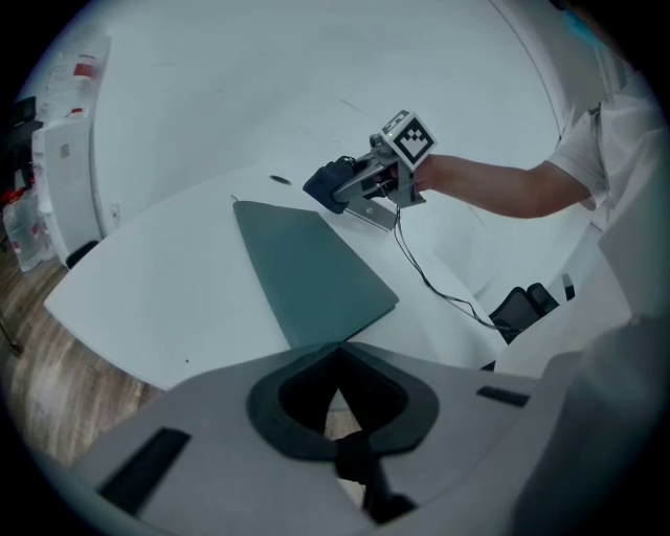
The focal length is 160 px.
Roughly how far is pixel column 339, row 143 from pixel column 271, row 125 in the actual scene, in inches? Leave out the unit.
Answer: 9.8
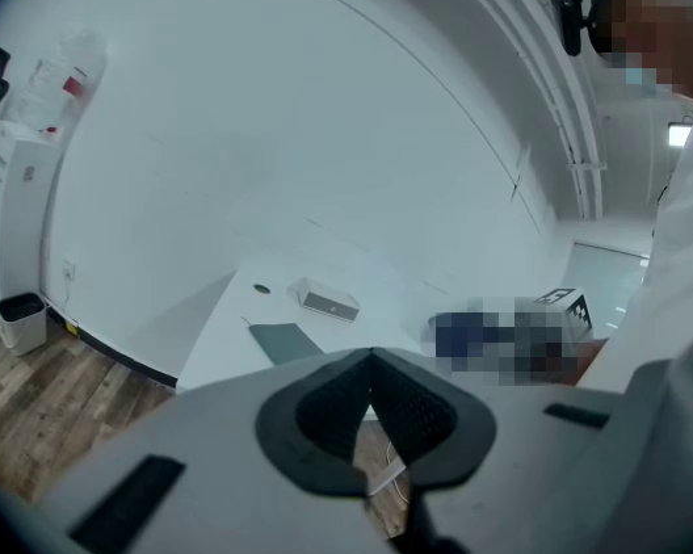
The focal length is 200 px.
Roughly how far is pixel column 469, row 130 from pixel column 423, row 252 in the actual scene, in inches? Leave out the unit.
Answer: 35.9
